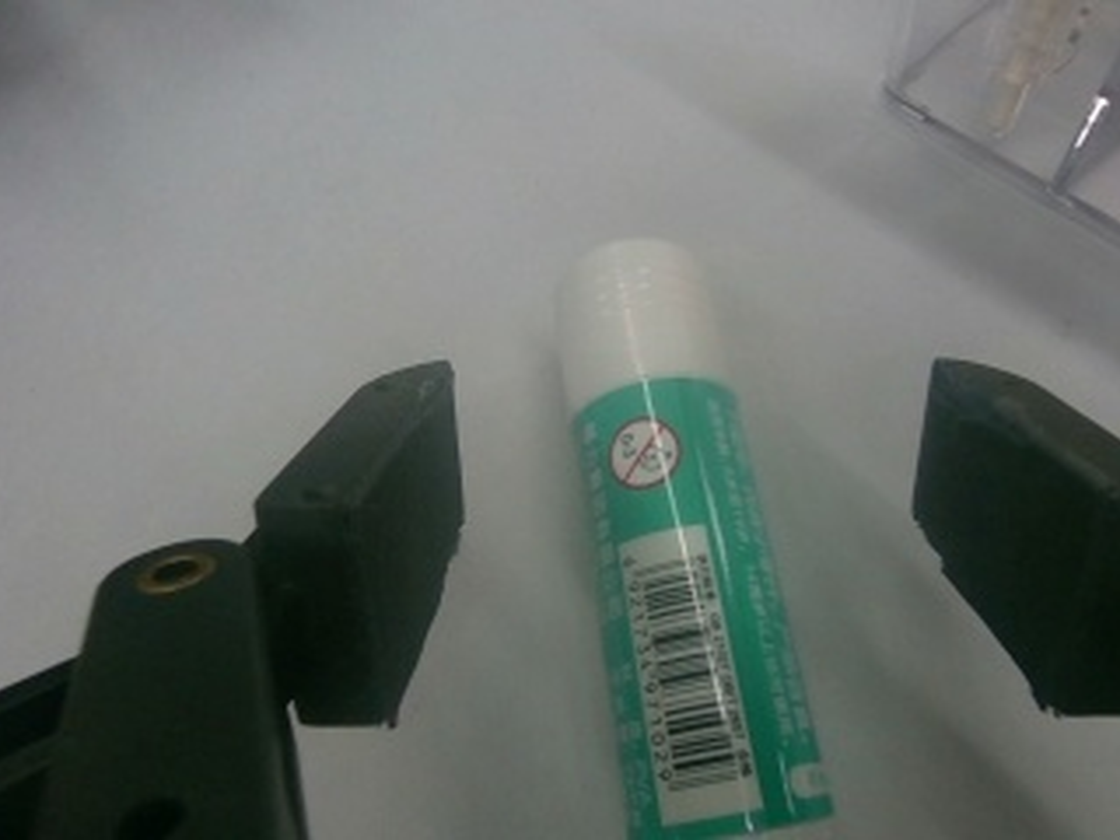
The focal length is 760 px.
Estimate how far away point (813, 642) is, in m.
0.111
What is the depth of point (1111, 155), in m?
0.127
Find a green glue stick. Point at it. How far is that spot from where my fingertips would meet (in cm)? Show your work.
Where the fingertips would meet: pixel (695, 478), depth ≈ 11.2 cm
Green glue stick: pixel (722, 764), depth ≈ 8.3 cm
Ahead = object depth - fingertip depth = 8.3 - 11.2 = -2.9 cm
Right of the fingertips ≈ 0.1 cm
Down from the fingertips ≈ 2.9 cm
Straight-line distance = √(ahead² + right² + down²) = √((-2.9)² + 0.1² + 2.9²) = 4.1 cm
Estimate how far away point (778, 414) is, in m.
0.128
